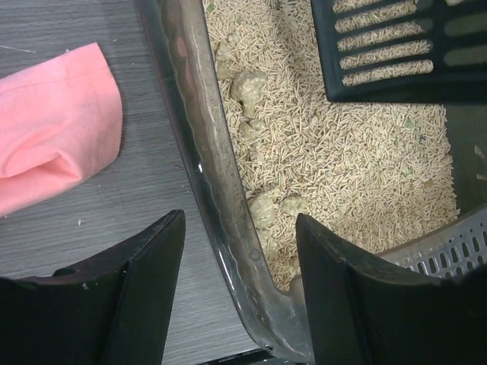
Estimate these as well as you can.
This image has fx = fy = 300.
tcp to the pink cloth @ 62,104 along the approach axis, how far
10 cm

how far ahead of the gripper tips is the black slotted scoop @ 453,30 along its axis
7 cm

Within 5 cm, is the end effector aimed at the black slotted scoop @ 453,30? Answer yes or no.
no

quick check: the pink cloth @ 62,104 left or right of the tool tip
left

